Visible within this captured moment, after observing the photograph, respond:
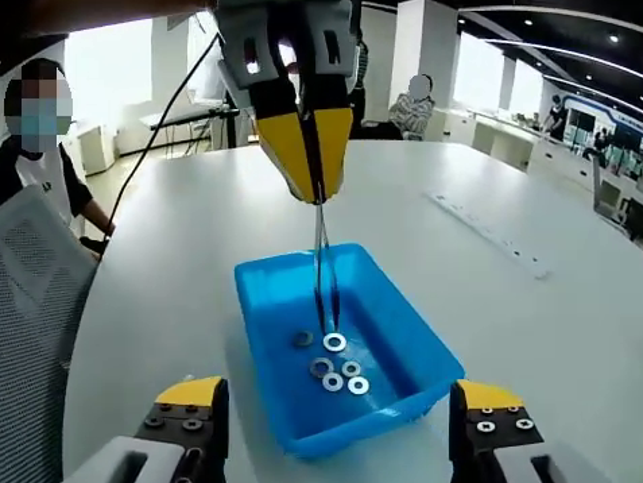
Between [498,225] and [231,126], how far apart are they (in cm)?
96.6

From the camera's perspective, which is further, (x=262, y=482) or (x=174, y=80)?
(x=174, y=80)

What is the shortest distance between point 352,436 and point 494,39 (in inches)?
248.20

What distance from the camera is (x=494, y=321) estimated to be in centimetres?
25.4

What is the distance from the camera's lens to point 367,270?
25.8 centimetres

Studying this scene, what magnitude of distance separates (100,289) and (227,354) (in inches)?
8.17

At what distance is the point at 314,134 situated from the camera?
0.138 metres

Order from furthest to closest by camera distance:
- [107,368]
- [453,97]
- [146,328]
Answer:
[453,97] > [146,328] > [107,368]

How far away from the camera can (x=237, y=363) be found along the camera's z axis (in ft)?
0.702

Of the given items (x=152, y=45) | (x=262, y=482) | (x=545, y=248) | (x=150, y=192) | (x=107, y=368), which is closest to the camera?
(x=262, y=482)

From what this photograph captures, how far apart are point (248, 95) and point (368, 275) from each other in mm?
184

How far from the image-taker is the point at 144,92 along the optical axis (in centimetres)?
334.8

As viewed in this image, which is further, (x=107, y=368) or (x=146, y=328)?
(x=146, y=328)

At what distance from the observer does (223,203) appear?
18.67 inches

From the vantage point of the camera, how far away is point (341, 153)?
140 millimetres

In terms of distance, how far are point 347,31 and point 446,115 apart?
379.9cm

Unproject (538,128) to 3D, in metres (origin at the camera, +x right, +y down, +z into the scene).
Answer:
(3.879, -2.138, 3.782)

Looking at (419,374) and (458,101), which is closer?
(419,374)

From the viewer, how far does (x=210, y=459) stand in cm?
7.9

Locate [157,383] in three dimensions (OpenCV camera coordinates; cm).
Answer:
(-13.9, 11.5, 18.7)

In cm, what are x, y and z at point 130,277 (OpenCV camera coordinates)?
(-24.1, 4.1, 29.8)

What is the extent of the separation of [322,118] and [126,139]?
16.301ft

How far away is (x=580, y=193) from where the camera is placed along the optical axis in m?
1.575
